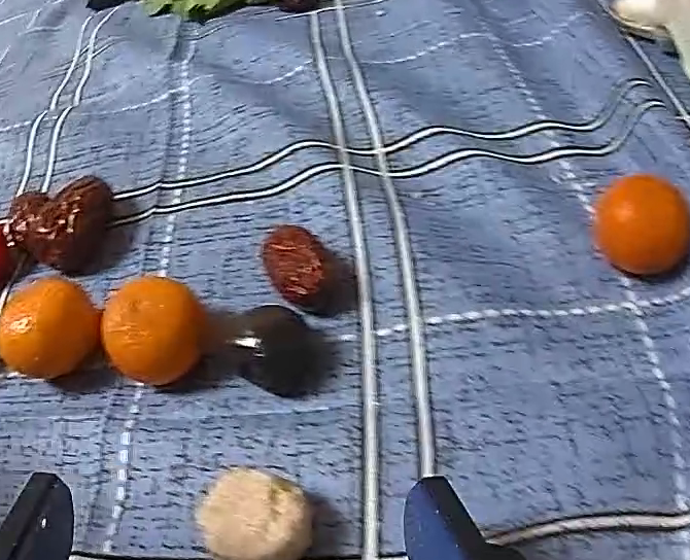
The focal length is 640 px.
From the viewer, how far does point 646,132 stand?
0.698ft

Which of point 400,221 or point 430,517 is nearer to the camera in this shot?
point 430,517

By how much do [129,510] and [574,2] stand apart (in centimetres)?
30.2

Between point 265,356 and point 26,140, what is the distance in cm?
20.8

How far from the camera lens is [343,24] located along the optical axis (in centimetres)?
32.3

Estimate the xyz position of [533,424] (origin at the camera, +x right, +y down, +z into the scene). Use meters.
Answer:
(0.051, 0.037, 0.161)

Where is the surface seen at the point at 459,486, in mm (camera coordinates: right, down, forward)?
(30, 52, 154)

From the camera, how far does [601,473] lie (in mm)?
147

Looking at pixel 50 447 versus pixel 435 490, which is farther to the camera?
pixel 50 447

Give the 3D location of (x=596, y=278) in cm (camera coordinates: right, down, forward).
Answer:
(8.1, -0.1, 19.1)

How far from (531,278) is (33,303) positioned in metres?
0.16

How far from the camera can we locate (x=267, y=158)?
0.25m

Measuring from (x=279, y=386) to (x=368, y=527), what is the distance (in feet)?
0.16

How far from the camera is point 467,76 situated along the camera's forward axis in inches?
10.51

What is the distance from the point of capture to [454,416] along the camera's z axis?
0.550ft

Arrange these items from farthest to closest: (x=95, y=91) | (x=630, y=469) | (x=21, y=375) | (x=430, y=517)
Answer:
(x=95, y=91)
(x=21, y=375)
(x=630, y=469)
(x=430, y=517)

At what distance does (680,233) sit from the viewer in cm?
17.4

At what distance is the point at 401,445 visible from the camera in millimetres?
164

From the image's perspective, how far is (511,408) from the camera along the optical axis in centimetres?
16.6

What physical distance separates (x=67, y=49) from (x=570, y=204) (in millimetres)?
330

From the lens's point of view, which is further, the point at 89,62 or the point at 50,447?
the point at 89,62

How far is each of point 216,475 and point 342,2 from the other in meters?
0.28

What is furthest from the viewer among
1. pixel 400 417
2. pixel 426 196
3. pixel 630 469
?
pixel 426 196
